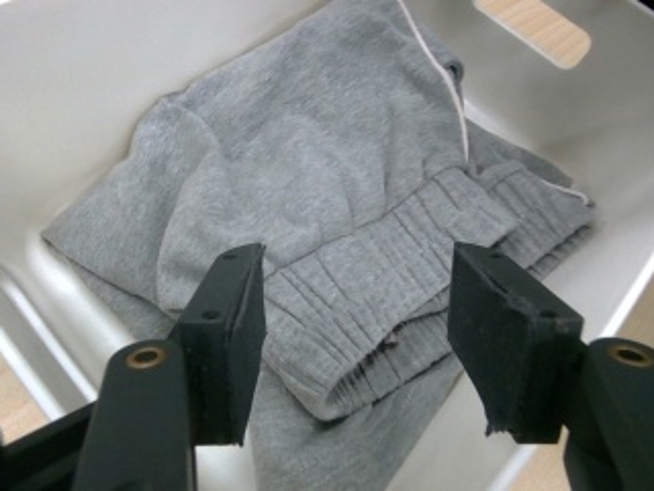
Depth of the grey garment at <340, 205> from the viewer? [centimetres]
18.6 cm, roughly.
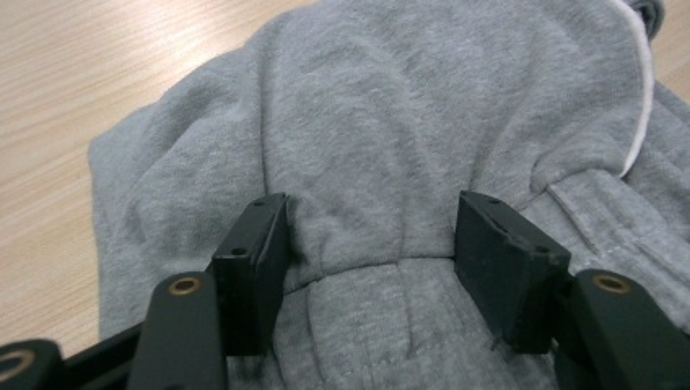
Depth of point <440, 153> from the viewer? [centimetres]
10.4 cm, roughly.
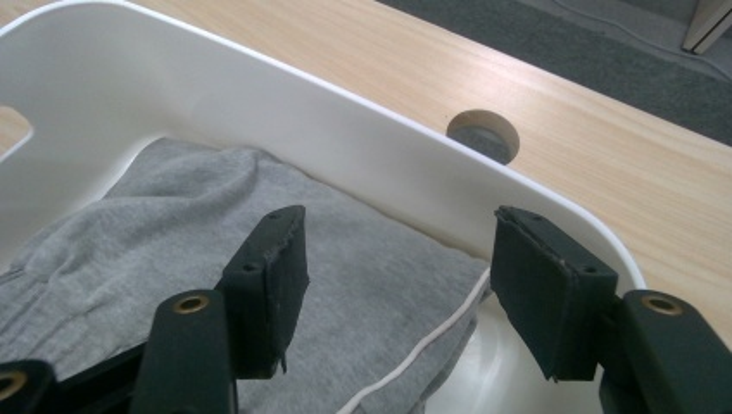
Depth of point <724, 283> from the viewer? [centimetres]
22.0 cm, roughly.
